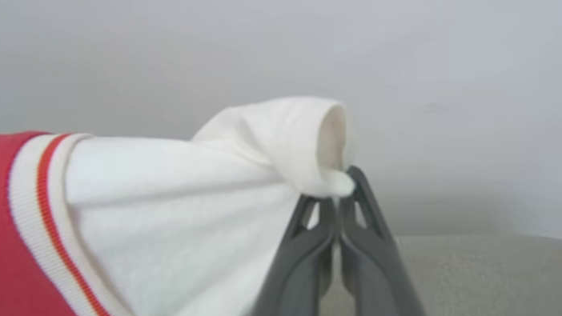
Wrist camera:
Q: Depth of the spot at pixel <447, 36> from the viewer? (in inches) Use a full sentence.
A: Along the camera's viewing axis, the spot at pixel <447, 36> is 14.7 in out.
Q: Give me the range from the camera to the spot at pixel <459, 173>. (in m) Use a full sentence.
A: The spot at pixel <459, 173> sits 0.499 m from the camera.
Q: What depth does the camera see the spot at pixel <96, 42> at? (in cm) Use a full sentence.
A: Measured from the camera, the spot at pixel <96, 42> is 42.1 cm away.
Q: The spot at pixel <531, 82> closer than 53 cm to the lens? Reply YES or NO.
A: YES
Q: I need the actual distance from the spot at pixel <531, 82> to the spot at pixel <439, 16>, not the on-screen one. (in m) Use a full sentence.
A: The spot at pixel <531, 82> and the spot at pixel <439, 16> are 0.136 m apart.
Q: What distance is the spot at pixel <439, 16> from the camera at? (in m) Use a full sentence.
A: Seen from the camera, the spot at pixel <439, 16> lies at a depth of 0.362 m.
